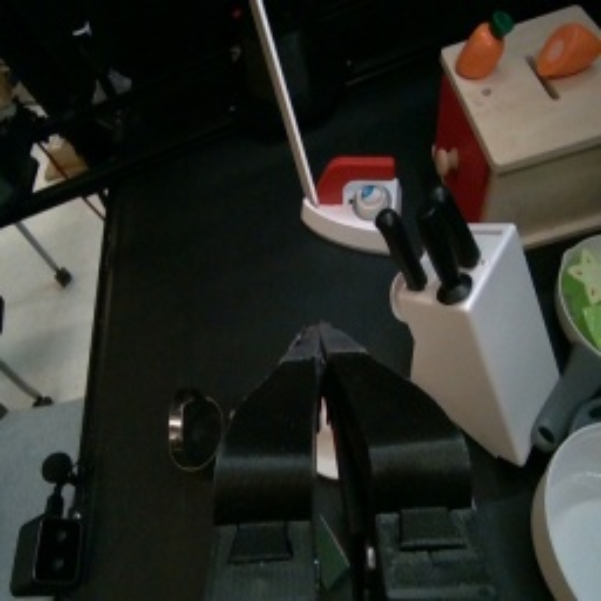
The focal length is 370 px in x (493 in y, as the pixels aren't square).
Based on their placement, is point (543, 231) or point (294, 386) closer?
point (294, 386)

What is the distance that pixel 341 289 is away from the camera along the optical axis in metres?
0.437

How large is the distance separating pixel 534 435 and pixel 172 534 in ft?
1.085

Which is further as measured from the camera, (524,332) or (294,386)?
(524,332)

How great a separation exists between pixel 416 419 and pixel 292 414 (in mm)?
28

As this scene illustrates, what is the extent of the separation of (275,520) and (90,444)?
42.5 cm

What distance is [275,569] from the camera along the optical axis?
0.220ft

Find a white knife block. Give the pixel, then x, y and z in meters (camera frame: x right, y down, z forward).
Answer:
(482, 329), at (0.130, 0.015, 0.261)

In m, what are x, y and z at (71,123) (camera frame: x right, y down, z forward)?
(-0.428, -0.250, 0.683)

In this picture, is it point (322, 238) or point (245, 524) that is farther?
point (322, 238)

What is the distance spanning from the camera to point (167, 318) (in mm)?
477

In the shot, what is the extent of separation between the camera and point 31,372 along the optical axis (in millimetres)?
1301

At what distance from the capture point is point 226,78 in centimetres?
67.6

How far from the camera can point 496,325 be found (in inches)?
10.57

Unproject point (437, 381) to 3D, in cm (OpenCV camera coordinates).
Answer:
(12.3, 5.4, 32.8)

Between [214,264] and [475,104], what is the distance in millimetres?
340

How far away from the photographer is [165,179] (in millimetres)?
617

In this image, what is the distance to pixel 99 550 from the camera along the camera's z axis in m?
0.359
